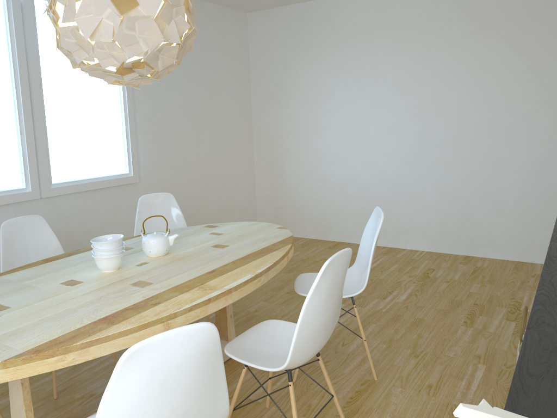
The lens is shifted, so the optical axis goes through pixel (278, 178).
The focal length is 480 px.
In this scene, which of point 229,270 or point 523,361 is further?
point 229,270

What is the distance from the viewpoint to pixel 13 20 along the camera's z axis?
340 centimetres

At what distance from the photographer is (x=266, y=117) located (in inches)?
230

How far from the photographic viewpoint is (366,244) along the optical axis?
2813 millimetres

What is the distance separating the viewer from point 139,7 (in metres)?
1.91

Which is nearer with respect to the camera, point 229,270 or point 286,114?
point 229,270

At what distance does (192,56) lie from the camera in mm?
5020

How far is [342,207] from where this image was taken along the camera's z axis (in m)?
5.43

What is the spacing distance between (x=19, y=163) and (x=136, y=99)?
4.03 ft

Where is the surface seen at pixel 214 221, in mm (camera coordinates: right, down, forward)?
(-721, 477, 5388)

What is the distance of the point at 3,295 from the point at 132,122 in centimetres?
251

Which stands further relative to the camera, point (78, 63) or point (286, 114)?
point (286, 114)

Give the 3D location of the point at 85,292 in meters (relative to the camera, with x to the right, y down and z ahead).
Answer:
(-0.81, 0.48, 2.01)

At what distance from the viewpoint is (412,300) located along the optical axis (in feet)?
12.1

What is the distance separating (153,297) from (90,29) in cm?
108

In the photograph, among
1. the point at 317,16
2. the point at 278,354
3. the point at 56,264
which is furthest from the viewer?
the point at 317,16

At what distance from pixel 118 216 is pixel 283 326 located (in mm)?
2551

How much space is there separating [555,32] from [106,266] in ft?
13.3

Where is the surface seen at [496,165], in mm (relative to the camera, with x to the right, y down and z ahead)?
(2052, -121, 4524)

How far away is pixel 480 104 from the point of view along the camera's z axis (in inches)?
178

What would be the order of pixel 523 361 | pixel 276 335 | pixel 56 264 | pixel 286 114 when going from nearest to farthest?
pixel 523 361
pixel 276 335
pixel 56 264
pixel 286 114

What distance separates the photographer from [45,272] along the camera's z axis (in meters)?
2.32

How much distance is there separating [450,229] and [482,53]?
1715 millimetres
